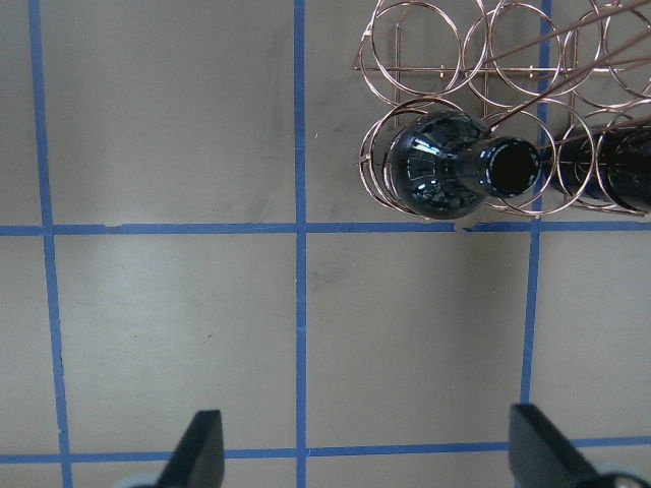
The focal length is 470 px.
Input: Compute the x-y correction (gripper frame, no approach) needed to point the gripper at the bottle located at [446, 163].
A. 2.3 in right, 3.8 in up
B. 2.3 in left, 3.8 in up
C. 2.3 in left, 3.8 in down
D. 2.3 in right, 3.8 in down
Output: A
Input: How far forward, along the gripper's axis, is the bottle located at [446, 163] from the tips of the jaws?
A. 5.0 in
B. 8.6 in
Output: A
